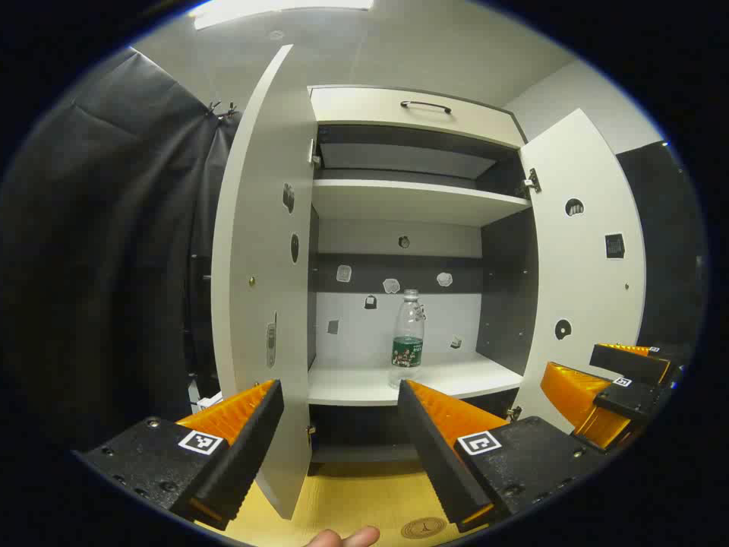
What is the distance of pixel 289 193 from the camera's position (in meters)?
0.27

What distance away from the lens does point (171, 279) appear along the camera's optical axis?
549mm

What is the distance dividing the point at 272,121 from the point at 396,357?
46.8 cm

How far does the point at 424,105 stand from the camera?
0.41m

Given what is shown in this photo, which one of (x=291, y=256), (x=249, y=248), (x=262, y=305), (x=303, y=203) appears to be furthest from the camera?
(x=303, y=203)

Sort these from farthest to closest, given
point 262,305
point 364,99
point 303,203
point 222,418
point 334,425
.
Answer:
point 334,425 > point 364,99 > point 303,203 > point 262,305 > point 222,418

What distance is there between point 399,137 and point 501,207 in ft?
0.99

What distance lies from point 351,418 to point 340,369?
7.33 inches

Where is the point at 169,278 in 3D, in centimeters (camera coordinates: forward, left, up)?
(54.1, 56.5, -1.4)

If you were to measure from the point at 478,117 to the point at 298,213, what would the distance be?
51.4 centimetres

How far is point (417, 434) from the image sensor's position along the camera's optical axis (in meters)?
0.10

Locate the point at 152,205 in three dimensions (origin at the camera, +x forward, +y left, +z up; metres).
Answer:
(0.453, 0.579, 0.222)

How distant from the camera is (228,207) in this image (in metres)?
0.13

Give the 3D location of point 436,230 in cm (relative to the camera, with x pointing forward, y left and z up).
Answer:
(69.4, -21.6, 14.5)

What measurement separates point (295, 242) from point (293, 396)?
0.773ft

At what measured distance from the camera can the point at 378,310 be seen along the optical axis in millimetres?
668

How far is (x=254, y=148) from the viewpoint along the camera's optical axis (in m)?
0.15

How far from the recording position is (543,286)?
39.6 centimetres

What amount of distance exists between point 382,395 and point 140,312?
2.206ft

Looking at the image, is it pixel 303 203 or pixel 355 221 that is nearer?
pixel 303 203

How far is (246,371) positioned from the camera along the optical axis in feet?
0.48

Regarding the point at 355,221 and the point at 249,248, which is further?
the point at 355,221
